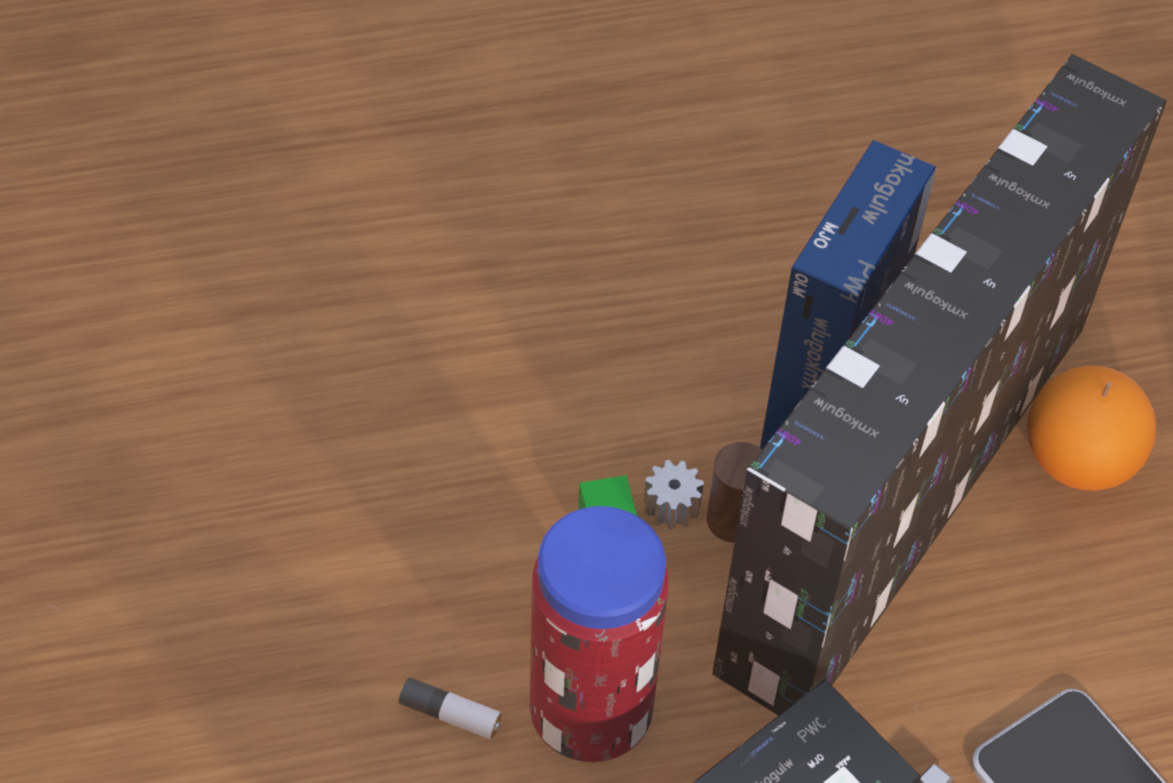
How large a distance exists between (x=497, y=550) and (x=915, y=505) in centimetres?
22.9

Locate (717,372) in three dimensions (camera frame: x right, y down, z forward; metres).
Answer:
(0.072, -0.010, 1.214)

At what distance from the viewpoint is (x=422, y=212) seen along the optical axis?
1272mm

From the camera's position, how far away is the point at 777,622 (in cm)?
102.8

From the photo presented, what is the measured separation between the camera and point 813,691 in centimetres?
101.6

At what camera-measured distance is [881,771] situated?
995 millimetres

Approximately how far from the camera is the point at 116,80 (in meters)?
1.322

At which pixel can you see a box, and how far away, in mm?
(928,388), 975 mm

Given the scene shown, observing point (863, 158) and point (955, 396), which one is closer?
point (955, 396)

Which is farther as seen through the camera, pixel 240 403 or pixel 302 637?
pixel 240 403

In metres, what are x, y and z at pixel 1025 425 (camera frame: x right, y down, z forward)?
(0.241, 0.019, 1.200)

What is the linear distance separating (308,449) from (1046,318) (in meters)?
0.394

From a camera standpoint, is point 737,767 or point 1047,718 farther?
point 1047,718

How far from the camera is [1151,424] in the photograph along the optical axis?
1.144 m

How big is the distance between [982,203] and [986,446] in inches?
6.33

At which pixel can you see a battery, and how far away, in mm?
(450, 708), 1077 mm

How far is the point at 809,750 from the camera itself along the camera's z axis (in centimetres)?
99.9

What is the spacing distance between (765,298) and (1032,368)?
0.170 metres

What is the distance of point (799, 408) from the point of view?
38.04 inches
